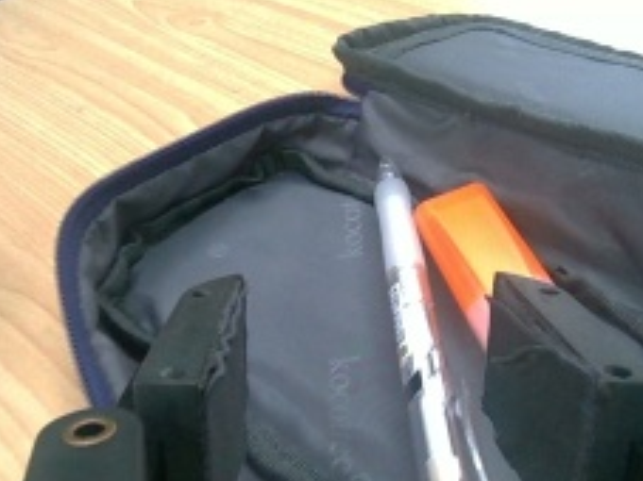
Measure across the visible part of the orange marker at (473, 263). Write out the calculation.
True size ≈ 2.3 cm
Endpoints: (447, 278), (521, 237)
Size in pixels = sqrt((521 - 447)^2 + (278 - 237)^2) = 85 px
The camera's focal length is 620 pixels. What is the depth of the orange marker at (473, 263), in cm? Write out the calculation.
Depth = focal length * true size / size in pixels = 620 * 2.3 / 85 = 16.8 cm
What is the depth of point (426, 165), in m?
0.213
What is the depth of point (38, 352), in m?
0.206
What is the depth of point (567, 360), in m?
0.076
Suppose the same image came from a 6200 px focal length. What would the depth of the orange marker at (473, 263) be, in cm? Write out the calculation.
Depth = focal length * true size / size in pixels = 6200 * 2.3 / 85 = 167.8 cm
